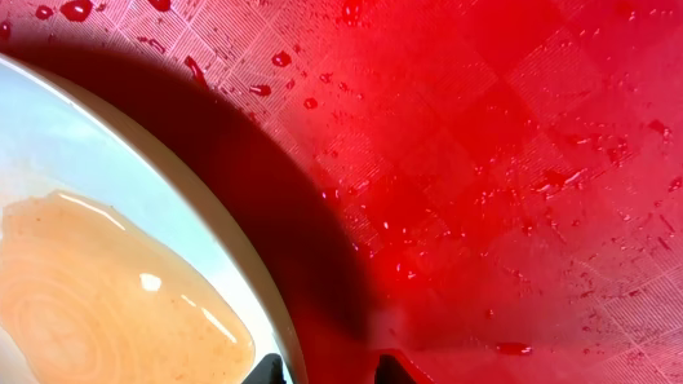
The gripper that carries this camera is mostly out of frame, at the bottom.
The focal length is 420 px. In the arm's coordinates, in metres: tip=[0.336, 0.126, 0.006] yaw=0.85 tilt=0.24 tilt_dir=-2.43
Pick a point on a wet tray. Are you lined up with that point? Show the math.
Wet tray: pixel (540, 182)
Spot straight below the gripper: (342, 332)
Error right in the picture ≈ 0.039 m
Error up in the picture ≈ 0.044 m
Picture right, in the arm's axes = (cos(yaw), sin(yaw)) = (cos(0.85), sin(0.85)) = (0.660, 0.751)
Picture up, in the arm's axes = (-sin(yaw), cos(yaw)) = (-0.751, 0.660)
Move = error right × picture right + error up × picture up = 0.039 × (0.660, 0.751) + 0.044 × (-0.751, 0.660) = (-0.007, 0.058) m
Goal = tip + move = (0.336, 0.126) + (-0.007, 0.058) = (0.329, 0.184) m
Distance to move = √((-0.007)² + 0.058²) = 0.058 m
Lined up (within 0.02 m)? 0.058 ≥ 0.02, so no
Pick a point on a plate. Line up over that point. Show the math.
Plate: pixel (76, 182)
Spot straight below the gripper: (342, 332)
Error right in the picture ≈ -0.066 m
Error up in the picture ≈ 0.037 m
Picture right, in the arm's axes = (cos(yaw), sin(yaw)) = (cos(0.85), sin(0.85)) = (0.660, 0.751)
Picture up, in the arm's axes = (-sin(yaw), cos(yaw)) = (-0.751, 0.660)
Move = error right × picture right + error up × picture up = -0.066 × (0.660, 0.751) + 0.037 × (-0.751, 0.660) = (-0.071, -0.025) m
Goal = tip + move = (0.336, 0.126) + (-0.071, -0.025) = (0.265, 0.101) m
Distance to move = √((-0.071)² + (-0.025)²) = 0.075 m
Lined up before the move (within 0.02 m)? 0.075 ≥ 0.02, so no
